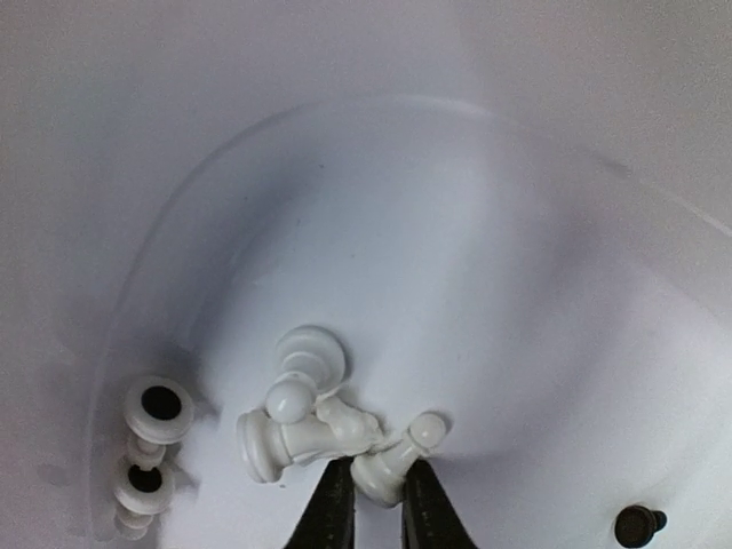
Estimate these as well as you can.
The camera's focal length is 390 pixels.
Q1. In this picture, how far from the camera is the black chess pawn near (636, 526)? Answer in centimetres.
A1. 9.3 centimetres.

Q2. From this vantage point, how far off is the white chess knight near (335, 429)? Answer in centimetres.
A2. 8.3 centimetres, roughly.

